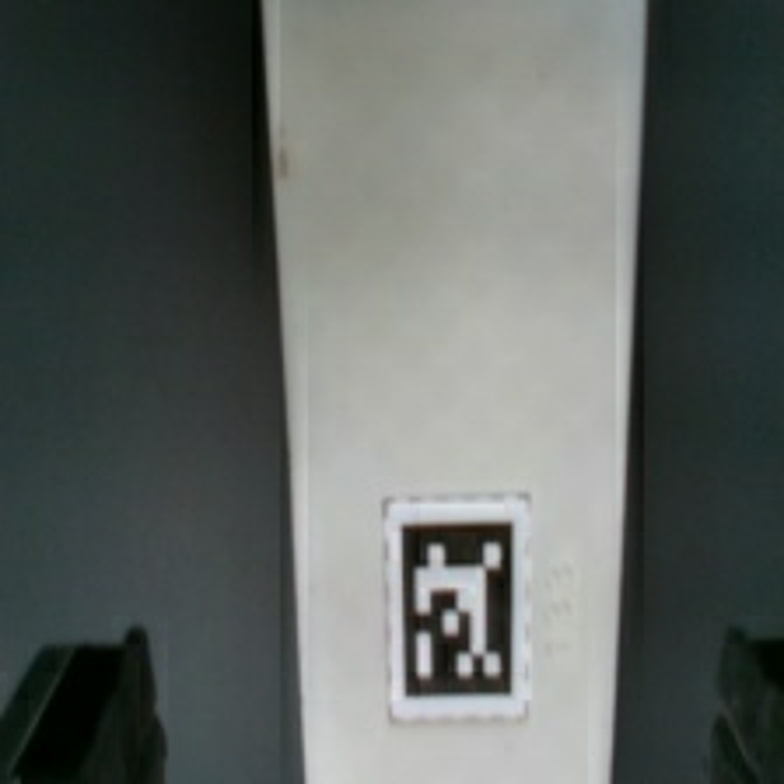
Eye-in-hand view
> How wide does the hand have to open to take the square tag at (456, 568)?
2.5 cm
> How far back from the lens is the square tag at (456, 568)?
10.2 cm
